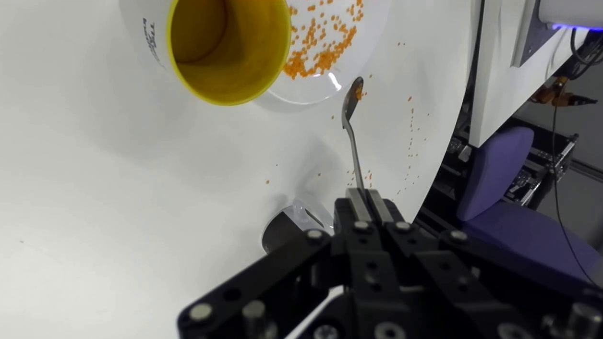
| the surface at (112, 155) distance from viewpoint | 278 millimetres. |
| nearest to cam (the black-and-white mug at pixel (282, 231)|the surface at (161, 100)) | The surface at (161, 100). |
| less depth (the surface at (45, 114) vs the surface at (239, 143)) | The surface at (45, 114). |
